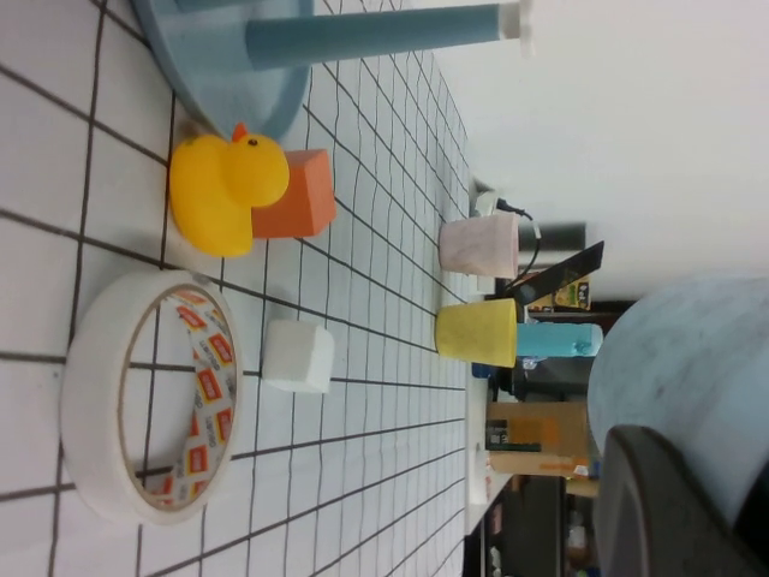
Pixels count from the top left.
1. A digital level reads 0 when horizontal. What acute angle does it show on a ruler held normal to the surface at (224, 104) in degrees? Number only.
85
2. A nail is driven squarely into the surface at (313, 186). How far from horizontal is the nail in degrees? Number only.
88
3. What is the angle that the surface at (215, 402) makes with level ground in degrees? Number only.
87
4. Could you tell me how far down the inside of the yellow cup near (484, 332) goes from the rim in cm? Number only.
7.5
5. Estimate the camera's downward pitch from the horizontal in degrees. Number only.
15
